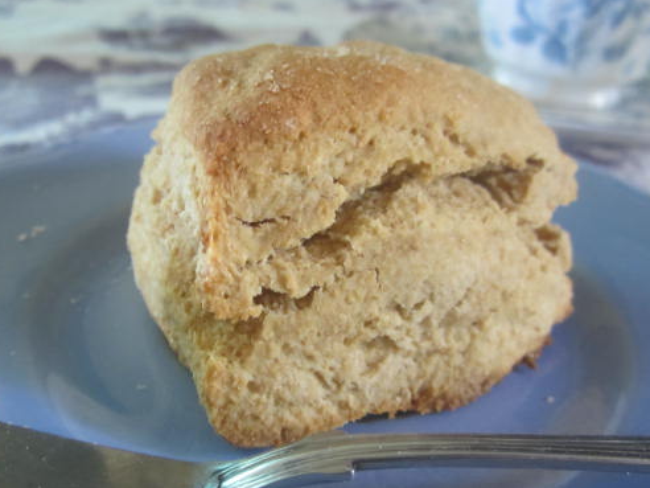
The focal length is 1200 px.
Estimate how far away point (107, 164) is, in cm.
24.9
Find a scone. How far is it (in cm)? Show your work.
Position in the image: (346, 237)
Edges: (128, 245), (560, 229)
Size in the image = sqrt((560 - 128)^2 + (245 - 229)^2) = 432 px
Physical size: about 6.8 cm
Distance from the camera = focal length * physical size / size in the image = 1200 * 6.8 / 432 = 18.9 cm
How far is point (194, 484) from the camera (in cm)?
17.1
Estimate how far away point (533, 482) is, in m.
0.178
